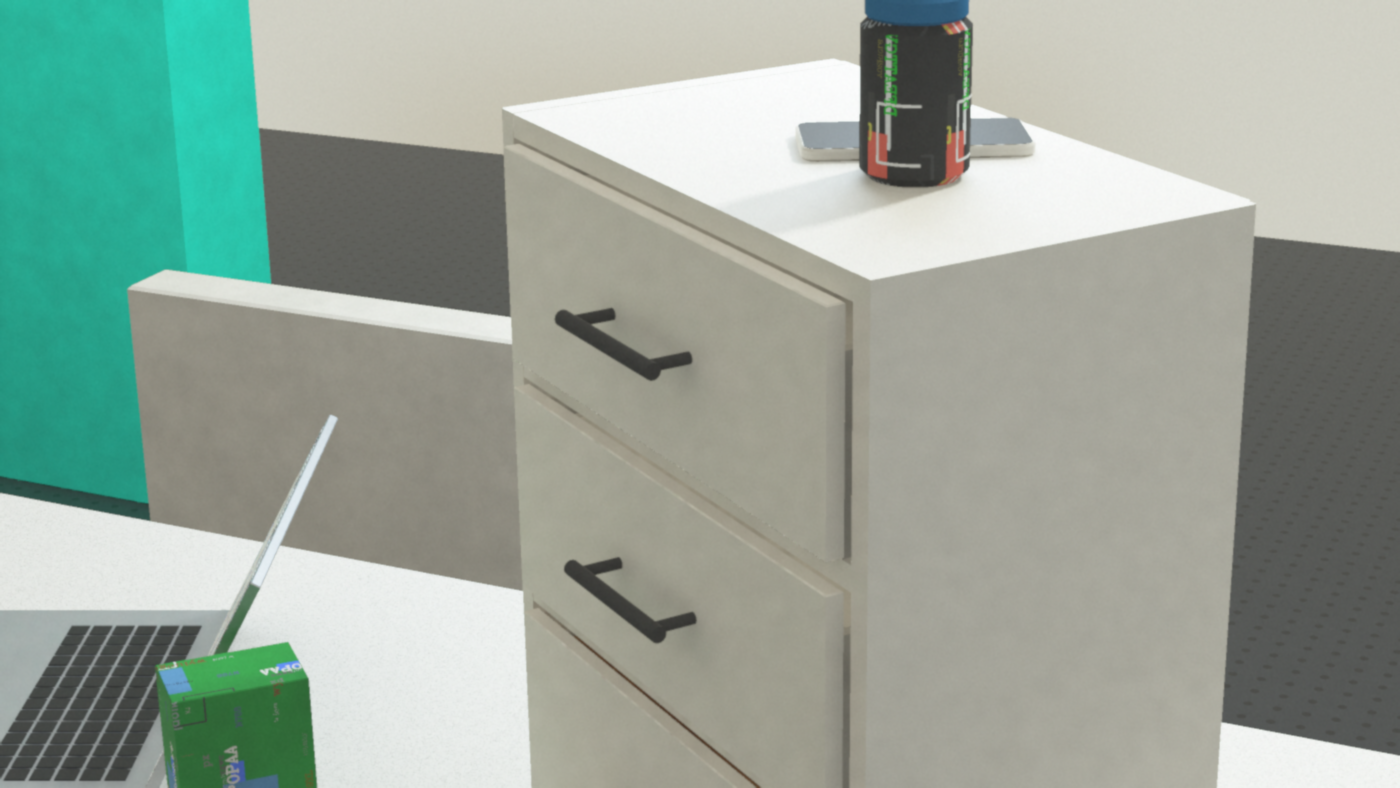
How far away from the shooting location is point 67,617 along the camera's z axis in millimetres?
2111

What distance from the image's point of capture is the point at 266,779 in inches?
66.87

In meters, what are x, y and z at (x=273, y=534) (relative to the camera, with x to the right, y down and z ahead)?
(-0.315, 0.104, 1.826)

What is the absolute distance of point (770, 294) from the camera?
1359 millimetres

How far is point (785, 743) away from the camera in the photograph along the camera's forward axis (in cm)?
144.3

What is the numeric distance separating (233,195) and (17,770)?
2.638 m

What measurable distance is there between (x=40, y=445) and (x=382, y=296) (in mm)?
1220

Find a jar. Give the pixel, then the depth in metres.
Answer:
(915, 92), 1.428 metres

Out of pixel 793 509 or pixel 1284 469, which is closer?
pixel 793 509

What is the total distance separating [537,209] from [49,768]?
61.5cm

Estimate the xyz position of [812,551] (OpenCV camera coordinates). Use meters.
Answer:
(0.063, 0.088, 1.372)

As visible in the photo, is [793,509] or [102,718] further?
[102,718]

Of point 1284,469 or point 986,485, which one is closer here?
point 986,485

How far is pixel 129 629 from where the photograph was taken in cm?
208.5

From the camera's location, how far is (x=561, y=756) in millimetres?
1739

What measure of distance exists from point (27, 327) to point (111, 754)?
9.068ft

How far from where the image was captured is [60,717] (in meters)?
1.939

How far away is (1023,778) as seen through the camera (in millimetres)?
1454
